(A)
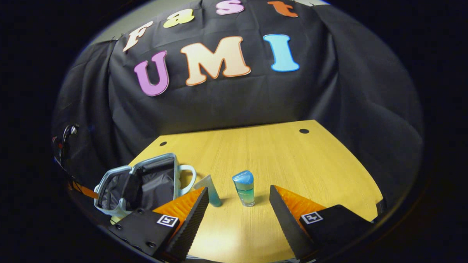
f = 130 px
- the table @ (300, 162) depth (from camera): 0.413 m
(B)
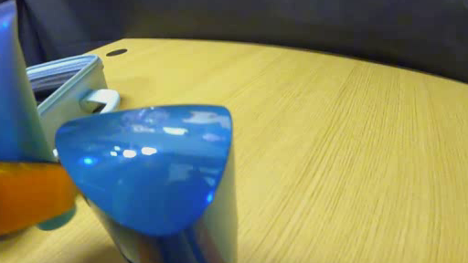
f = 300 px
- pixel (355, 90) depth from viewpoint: 0.402 m
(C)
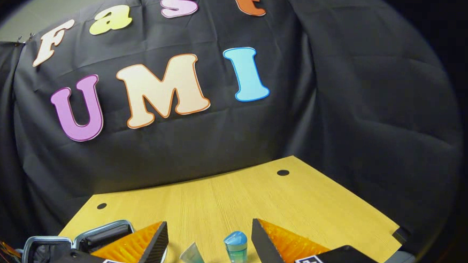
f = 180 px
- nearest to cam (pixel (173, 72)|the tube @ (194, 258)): The tube @ (194, 258)
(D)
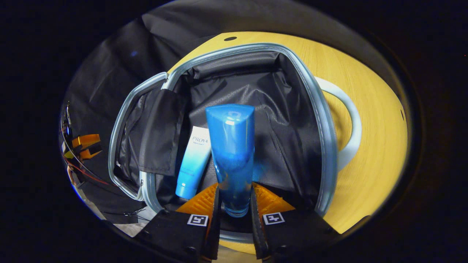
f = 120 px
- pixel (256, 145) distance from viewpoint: 0.163 m
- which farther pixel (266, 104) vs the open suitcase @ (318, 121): Pixel (266, 104)
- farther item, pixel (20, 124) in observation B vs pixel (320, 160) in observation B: Pixel (320, 160) in observation B
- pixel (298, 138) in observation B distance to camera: 0.309 m
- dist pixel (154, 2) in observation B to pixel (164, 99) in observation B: 0.419 m
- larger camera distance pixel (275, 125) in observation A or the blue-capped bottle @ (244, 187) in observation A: Pixel (275, 125) in observation A
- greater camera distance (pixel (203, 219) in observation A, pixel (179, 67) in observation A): Pixel (179, 67) in observation A
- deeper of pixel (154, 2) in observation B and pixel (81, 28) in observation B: Pixel (81, 28) in observation B
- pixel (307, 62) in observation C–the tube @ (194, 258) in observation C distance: 1.129 m
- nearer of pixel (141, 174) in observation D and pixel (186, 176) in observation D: Pixel (141, 174) in observation D
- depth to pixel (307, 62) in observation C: 0.896 m
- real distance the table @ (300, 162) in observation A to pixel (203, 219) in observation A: 0.399 m
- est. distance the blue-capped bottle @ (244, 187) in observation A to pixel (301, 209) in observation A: 0.167 m
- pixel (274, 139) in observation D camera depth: 0.157 m
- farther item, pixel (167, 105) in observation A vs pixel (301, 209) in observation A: Pixel (167, 105) in observation A
